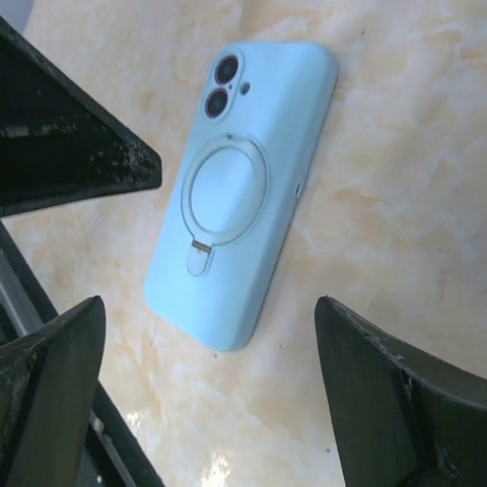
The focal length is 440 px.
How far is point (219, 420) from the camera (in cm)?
21.6
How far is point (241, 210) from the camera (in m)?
0.209
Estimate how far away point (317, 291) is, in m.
0.190
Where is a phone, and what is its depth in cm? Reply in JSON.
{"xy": [271, 78], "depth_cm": 20.8}
